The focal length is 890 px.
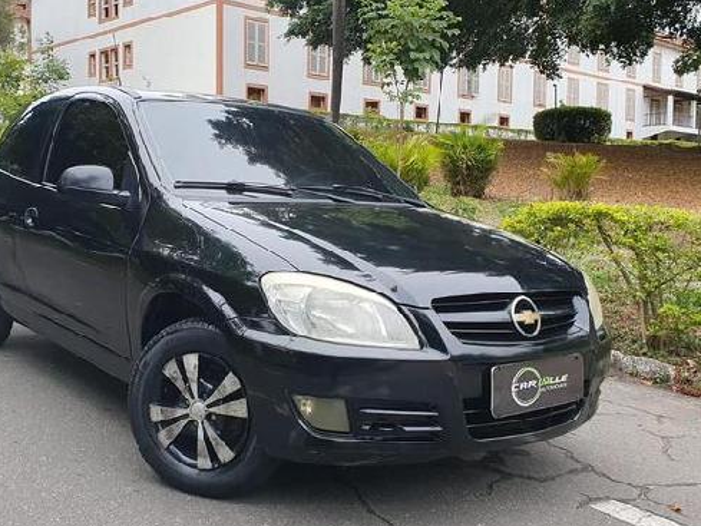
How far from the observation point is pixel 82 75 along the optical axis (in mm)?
43259

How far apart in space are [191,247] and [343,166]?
139cm

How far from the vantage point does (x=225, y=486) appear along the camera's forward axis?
3449 millimetres

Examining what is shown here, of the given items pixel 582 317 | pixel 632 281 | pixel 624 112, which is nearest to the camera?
pixel 582 317

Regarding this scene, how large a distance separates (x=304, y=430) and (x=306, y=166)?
70.2 inches

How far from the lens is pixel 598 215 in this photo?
6.13 metres

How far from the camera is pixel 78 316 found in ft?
14.5

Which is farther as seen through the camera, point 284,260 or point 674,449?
point 674,449

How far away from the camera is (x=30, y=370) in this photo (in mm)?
5405

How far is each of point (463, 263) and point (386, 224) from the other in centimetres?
51

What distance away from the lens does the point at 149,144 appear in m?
4.20

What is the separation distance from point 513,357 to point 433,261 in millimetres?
477

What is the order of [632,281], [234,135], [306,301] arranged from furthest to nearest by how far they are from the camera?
1. [632,281]
2. [234,135]
3. [306,301]

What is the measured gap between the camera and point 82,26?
43.2m

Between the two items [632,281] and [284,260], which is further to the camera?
[632,281]

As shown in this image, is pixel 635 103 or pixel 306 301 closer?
pixel 306 301

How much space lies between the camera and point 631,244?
6.01 metres

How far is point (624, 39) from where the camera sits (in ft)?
79.4

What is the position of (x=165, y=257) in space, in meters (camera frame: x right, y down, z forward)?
(-0.77, -0.02, 3.69)

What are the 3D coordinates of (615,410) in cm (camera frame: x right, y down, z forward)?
(153, 86, 532)

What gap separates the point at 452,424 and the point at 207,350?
0.96 meters

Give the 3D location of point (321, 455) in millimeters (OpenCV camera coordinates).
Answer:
(-103, 686, 3185)

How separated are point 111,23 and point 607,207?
39094mm
